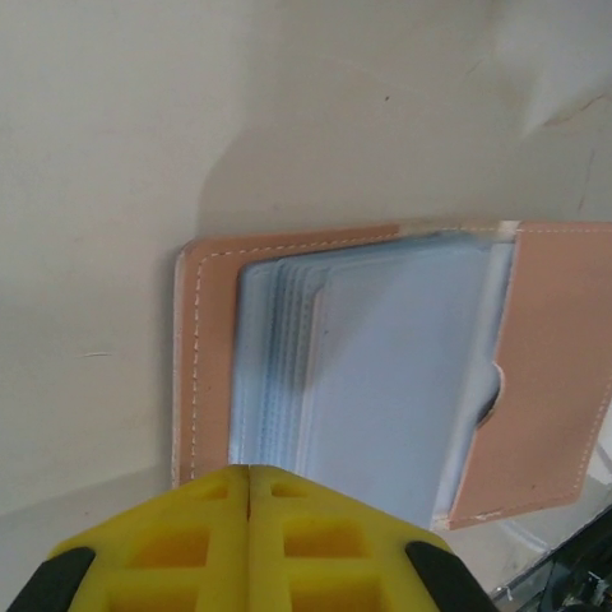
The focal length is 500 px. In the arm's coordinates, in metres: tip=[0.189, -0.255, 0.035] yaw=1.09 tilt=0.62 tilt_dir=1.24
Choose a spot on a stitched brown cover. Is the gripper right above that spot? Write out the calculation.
Stitched brown cover: pixel (576, 292)
Spot straight below the gripper: (216, 459)
Gap right in the picture ≈ 0.116 m
Gap up in the picture ≈ 0.015 m
Picture right, in the arm's axes = (cos(yaw), sin(yaw)) = (cos(1.09), sin(1.09)) = (0.462, 0.887)
Picture up, in the arm's axes = (-sin(yaw), cos(yaw)) = (-0.887, 0.462)
Move = gap right × picture right + gap up × picture up = 0.116 × (0.462, 0.887) + 0.015 × (-0.887, 0.462) = (0.040, 0.110) m
Goal = tip + move = (0.189, -0.255) + (0.040, 0.110) = (0.229, -0.145) m
Length of the move = √(0.040² + 0.110²) = 0.117 m
Lined up (within 0.02 m)? 0.117 ≥ 0.02, so no
